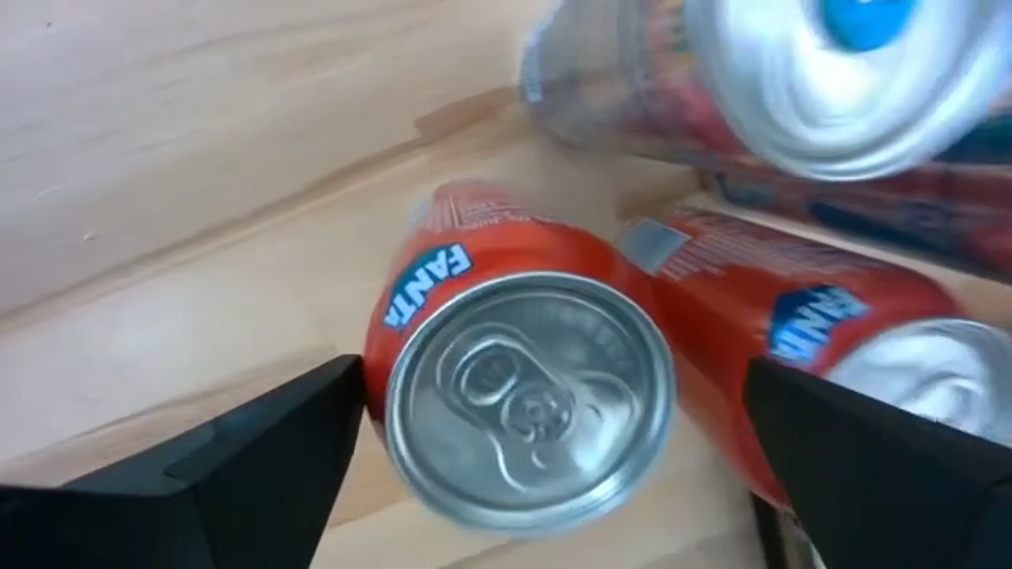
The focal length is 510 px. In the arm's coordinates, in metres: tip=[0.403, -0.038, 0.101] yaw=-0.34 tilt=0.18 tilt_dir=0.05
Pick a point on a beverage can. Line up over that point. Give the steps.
Beverage can: pixel (522, 365)
Where the gripper would land: (557, 379)
Offset right in the picture ≈ -0.010 m
Offset up in the picture ≈ 0.010 m
Picture right, in the arm's axes = (cos(yaw), sin(yaw)) = (cos(-0.34), sin(-0.34)) = (0.943, -0.333)
Picture up, in the arm's axes = (-sin(yaw), cos(yaw)) = (0.333, 0.943)
Move = offset right × picture right + offset up × picture up = -0.010 × (0.943, -0.333) + 0.010 × (0.333, 0.943) = (-0.006, 0.013) m
Target = tip + move = (0.403, -0.038) + (-0.006, 0.013) = (0.397, -0.025) m
Length of the move = √((-0.006)² + 0.013²) = 0.014 m
Already lined up (within 0.02 m)? 0.014 < 0.02, so yes
